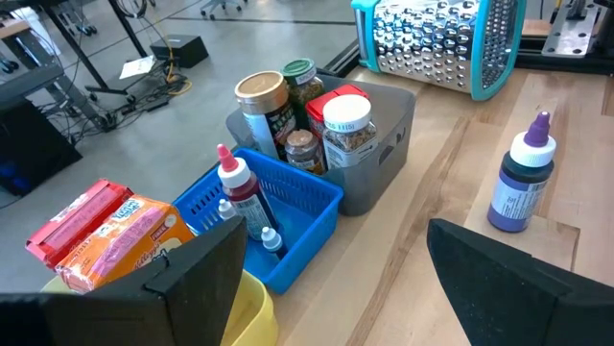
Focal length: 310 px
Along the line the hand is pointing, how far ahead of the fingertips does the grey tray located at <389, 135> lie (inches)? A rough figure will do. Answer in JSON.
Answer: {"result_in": 8}
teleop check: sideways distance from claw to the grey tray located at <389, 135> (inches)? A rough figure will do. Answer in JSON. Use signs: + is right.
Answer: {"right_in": 3}
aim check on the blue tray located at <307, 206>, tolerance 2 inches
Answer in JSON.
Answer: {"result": false}
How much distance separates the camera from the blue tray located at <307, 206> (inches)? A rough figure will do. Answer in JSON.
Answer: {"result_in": 14}
